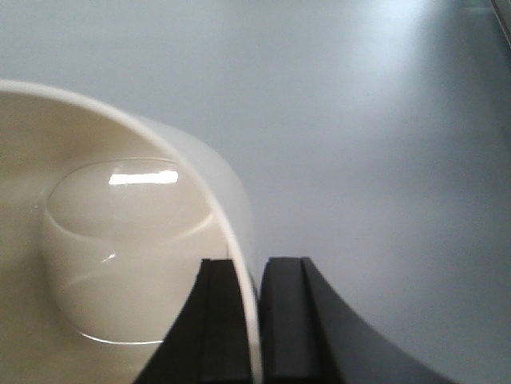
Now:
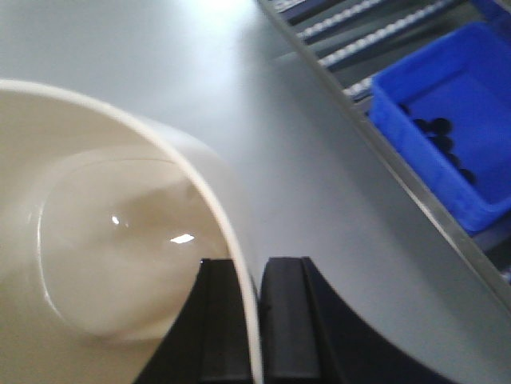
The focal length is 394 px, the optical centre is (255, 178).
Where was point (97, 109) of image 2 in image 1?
moved
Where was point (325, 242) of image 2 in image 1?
[345, 173]
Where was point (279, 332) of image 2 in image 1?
on the gripper
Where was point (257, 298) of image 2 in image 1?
on the gripper
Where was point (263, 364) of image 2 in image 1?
on the gripper
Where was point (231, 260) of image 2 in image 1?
on the gripper
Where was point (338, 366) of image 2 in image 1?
on the gripper
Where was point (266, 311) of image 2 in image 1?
on the gripper
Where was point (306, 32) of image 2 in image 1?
out of view
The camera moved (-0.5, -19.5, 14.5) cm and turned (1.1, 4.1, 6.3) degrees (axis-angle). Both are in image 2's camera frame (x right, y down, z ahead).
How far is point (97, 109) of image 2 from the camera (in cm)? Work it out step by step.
Same point in image 1: it moved, so can't triangulate
Depth by eye ≈ 12.2 cm
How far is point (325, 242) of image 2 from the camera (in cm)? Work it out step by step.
Same point in image 1: (345, 173)
Lens distortion: small
Without the rotation = (345, 173) rotated by (-1.1, -4.1, -6.3) degrees = (315, 172)
Disparity in y = 172 − 242 = -70 px
Pixels from centre = 172 − 178 = -6 px
Depth = (focal length × move down − pixels from centre × move ahead) ÷ disparity = (394 × (-19.5) − (-6) × 14.5) ÷ (-70) = (-7683 − (-87)) ÷ (-70) = -7596 ÷ (-70) = 108.5 cm
